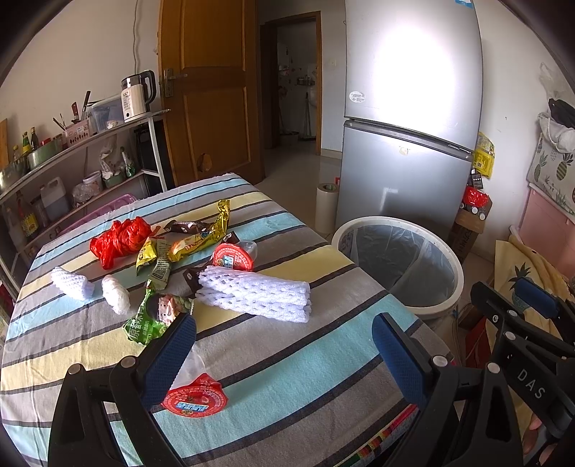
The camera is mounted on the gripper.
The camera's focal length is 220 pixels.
The camera sees the spot at pixel <388, 288> at a depth of 48 cm.
Measured from the camera, the spot at pixel <373, 211> is 80 cm away.
Seen from the camera, the spot at pixel <124, 114> lies at a depth of 69 cm.
Seen from the camera, of the spot at pixel <417, 348> and the spot at pixel <306, 68> the further one is the spot at pixel <306, 68>.
Measured from the camera, the spot at pixel <205, 102> is 108 cm away.
